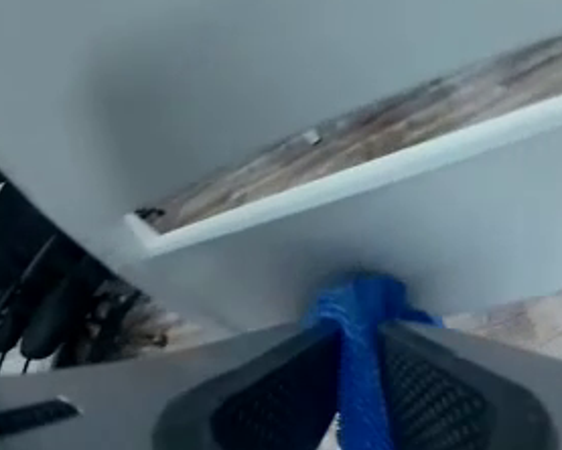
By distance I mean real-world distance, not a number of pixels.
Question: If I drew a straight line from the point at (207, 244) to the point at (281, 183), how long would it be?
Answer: Approx. 1.498 m

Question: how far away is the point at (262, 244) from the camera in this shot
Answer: Approx. 0.121 m

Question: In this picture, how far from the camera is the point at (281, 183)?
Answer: Approx. 1.611 m

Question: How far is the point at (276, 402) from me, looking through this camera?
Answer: Approx. 0.085 m

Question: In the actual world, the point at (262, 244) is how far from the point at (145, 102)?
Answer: Approx. 0.065 m

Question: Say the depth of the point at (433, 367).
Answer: Approx. 0.075 m

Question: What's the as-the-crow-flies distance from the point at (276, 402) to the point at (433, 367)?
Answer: Approx. 0.044 m

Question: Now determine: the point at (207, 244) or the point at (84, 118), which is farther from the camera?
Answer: The point at (207, 244)

